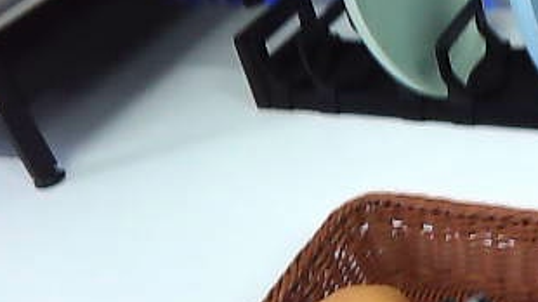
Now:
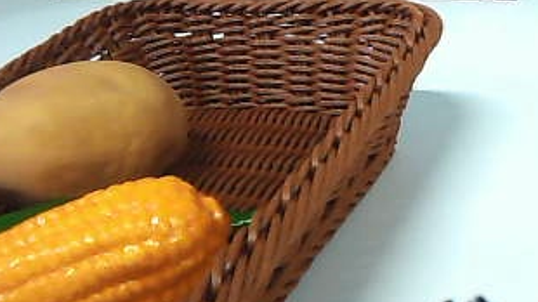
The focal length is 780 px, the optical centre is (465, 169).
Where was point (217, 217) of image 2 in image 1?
out of view
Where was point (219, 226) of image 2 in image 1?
out of view
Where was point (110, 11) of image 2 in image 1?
[345, 210]
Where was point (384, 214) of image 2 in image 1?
out of view
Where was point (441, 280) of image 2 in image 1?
out of view
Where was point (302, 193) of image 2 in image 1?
out of view
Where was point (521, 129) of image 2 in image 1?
out of view
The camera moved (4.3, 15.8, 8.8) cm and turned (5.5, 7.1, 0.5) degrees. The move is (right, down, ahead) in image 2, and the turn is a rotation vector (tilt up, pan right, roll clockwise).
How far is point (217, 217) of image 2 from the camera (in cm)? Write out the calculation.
Same point in image 1: out of view, so can't triangulate
Depth ≈ 26.7 cm
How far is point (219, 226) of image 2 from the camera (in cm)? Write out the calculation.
Same point in image 1: out of view, so can't triangulate
Depth ≈ 26.5 cm
